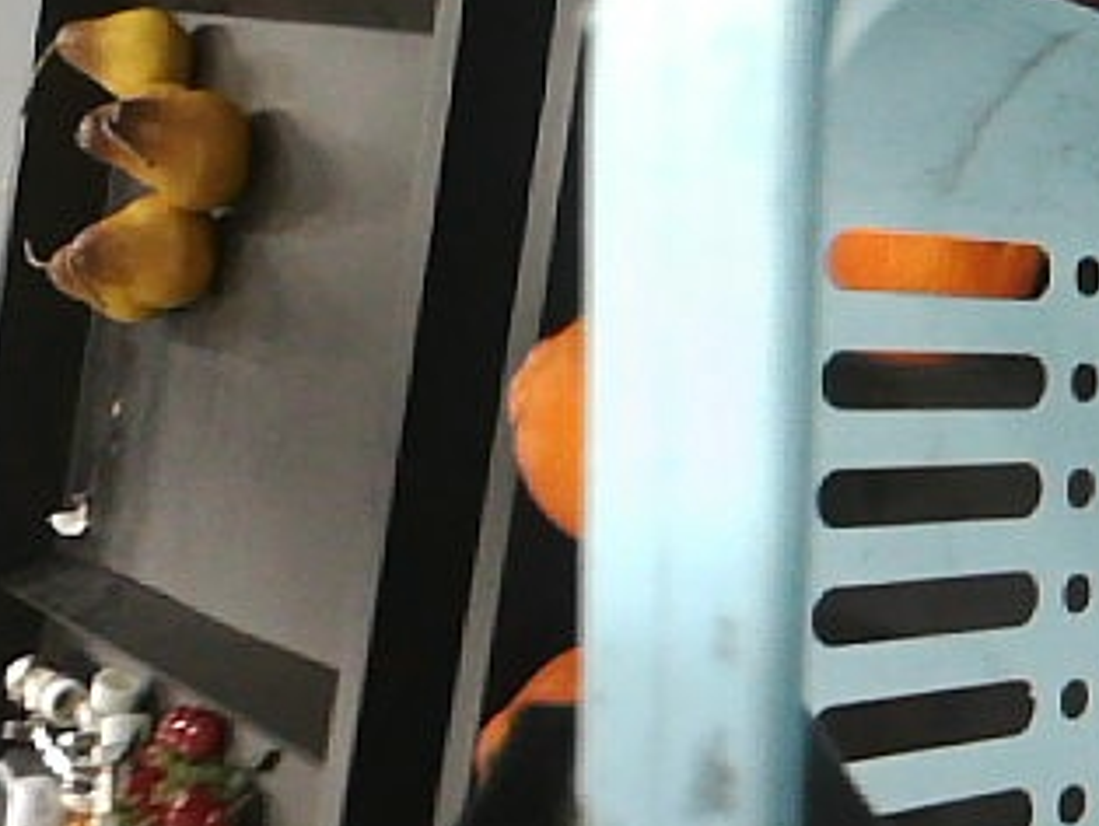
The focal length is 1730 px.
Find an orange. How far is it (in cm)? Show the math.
Location: (547, 386)
Edges: (546, 337), (546, 516)
Size in pixels = 516 - 337 = 179 px
Physical size ≈ 6.5 cm
Depth = focal length * physical size / size in pixels = 1730 * 6.5 / 179 = 62.8 cm
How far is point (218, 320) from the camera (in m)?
1.129
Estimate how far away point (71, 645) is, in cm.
127.5
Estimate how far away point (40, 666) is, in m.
1.280
